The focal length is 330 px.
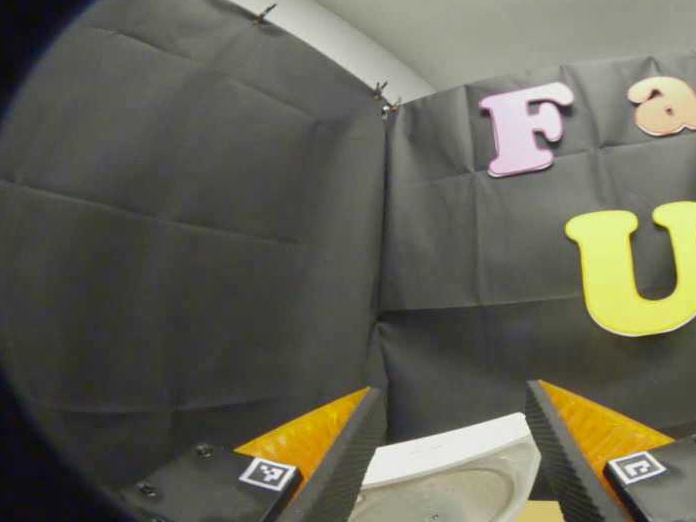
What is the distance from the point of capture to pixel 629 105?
0.503 metres

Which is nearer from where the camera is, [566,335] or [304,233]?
[566,335]

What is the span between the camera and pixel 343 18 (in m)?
1.791

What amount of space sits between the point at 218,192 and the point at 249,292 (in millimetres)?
247

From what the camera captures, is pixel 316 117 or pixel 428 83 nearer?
pixel 316 117

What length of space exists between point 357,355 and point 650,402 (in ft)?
2.401

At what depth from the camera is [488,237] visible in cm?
73.5

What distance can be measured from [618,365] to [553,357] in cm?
15.0

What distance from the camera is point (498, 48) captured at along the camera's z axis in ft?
5.680

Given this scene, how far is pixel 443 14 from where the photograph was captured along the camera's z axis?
1.563 m

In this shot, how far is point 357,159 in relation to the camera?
3.220ft

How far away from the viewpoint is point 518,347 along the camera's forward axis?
2.012ft

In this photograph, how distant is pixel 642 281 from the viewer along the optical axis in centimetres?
44.9

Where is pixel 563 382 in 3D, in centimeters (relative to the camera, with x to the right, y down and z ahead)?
(43.5, 31.0, 52.3)

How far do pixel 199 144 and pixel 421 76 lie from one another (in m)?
2.481

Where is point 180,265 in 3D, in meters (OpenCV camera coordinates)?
(-0.336, 0.013, 0.570)

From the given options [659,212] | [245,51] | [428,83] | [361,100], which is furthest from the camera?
[428,83]

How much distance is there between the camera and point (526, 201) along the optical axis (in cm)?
68.4

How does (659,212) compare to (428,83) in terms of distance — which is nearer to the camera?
(659,212)

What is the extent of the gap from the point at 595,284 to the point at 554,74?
30.13 inches

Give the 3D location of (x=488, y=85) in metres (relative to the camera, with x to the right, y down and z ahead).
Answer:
(0.427, -0.681, 0.850)

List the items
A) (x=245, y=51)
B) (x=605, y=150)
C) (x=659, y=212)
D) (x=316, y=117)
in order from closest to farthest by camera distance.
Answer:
(x=659, y=212)
(x=605, y=150)
(x=245, y=51)
(x=316, y=117)

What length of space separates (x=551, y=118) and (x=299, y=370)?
1001 mm
